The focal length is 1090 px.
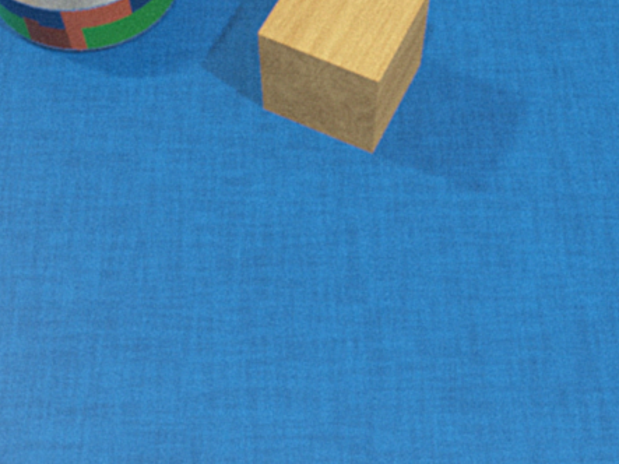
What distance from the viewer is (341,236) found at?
1.433ft

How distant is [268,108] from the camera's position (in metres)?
0.46

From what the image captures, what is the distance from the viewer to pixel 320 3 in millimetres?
428

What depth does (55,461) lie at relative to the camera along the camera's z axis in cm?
39.5

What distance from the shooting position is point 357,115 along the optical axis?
436 millimetres

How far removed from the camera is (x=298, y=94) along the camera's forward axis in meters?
0.44

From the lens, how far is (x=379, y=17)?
0.42 metres

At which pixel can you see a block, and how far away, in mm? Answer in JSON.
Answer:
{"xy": [343, 46], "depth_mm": 418}

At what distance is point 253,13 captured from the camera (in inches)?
19.28
